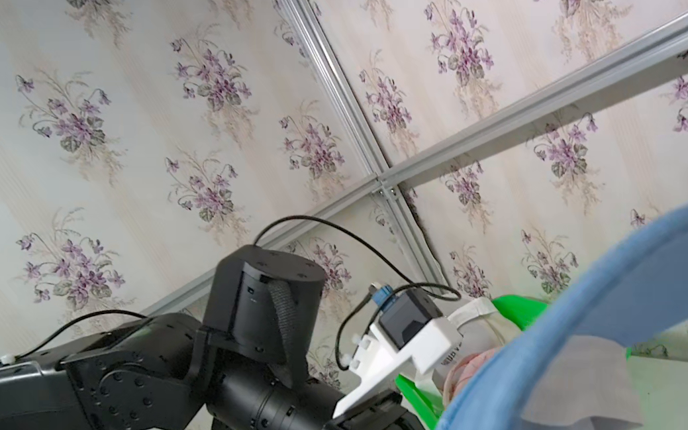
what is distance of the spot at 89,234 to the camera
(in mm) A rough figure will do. 807
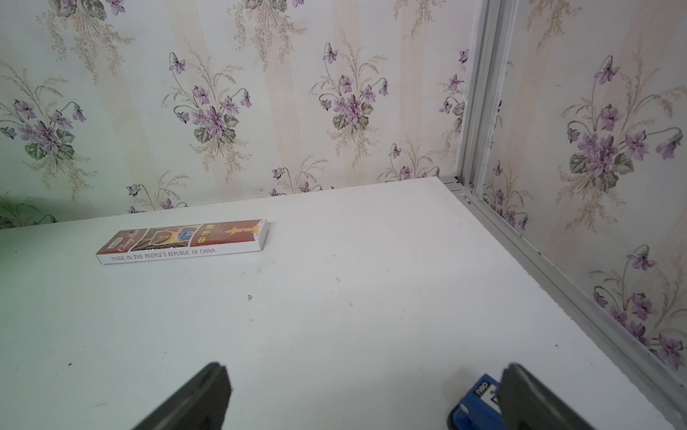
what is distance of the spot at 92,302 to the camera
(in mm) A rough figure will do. 307
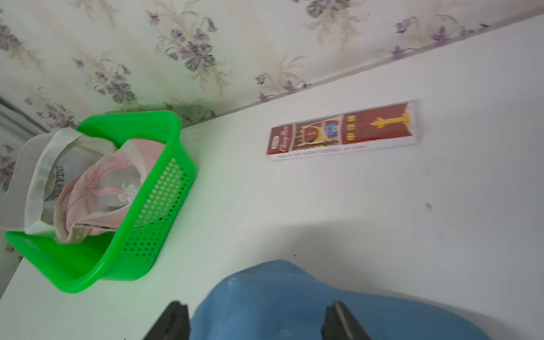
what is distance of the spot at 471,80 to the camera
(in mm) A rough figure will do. 350
